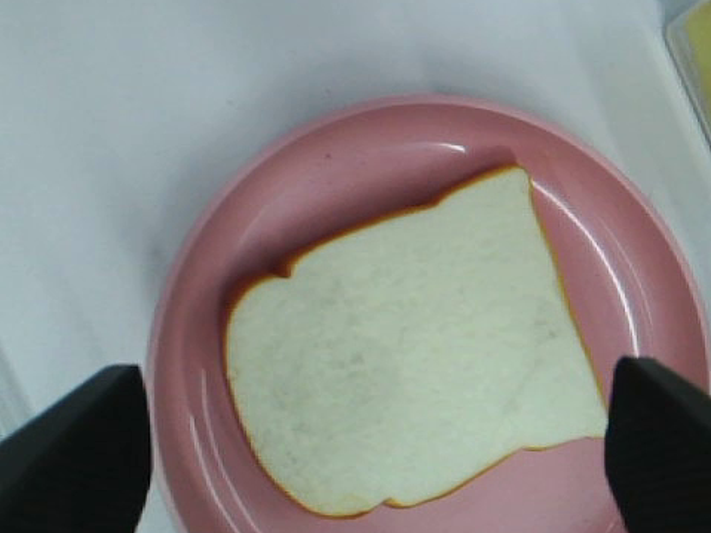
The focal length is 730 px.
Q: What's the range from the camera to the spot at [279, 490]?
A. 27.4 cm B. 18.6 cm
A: A
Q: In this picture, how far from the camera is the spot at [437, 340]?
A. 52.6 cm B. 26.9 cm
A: B
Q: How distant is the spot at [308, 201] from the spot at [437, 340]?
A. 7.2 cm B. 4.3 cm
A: A
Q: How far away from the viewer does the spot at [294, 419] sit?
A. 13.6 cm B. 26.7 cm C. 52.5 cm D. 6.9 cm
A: B
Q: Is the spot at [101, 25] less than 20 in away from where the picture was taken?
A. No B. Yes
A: B
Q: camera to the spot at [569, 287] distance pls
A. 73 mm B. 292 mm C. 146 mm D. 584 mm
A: B
